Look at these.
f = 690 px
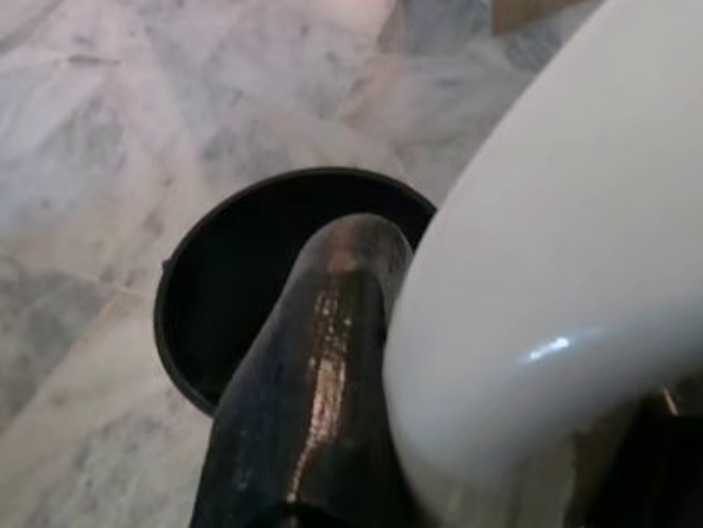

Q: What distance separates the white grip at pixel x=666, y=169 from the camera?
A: About 6.0 centimetres
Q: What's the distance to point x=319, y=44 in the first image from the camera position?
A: About 128.9 centimetres
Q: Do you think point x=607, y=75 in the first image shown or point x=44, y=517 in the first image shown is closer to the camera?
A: Point x=607, y=75 in the first image shown
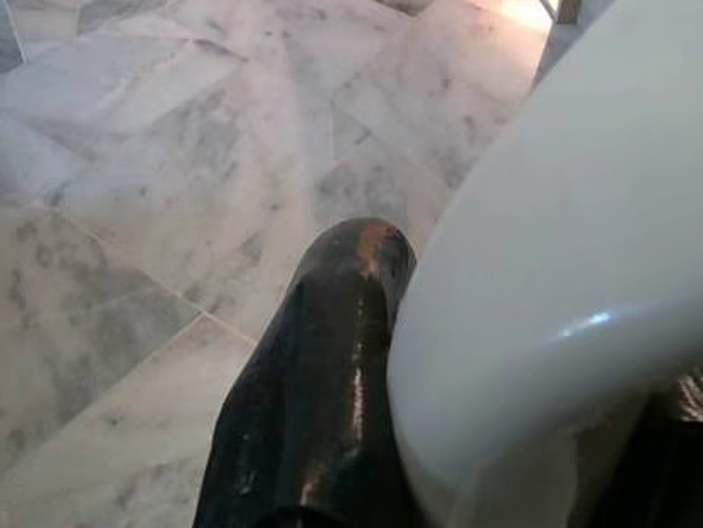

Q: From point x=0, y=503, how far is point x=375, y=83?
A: About 87.4 centimetres
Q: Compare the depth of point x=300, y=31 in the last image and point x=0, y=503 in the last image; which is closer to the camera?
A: Point x=0, y=503 in the last image
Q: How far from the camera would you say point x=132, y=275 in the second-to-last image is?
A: About 104.4 centimetres
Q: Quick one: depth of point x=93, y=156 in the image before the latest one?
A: About 122.2 centimetres
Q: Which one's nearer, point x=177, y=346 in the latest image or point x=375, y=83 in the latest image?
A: Point x=177, y=346 in the latest image
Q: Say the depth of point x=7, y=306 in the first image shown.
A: About 105.4 centimetres
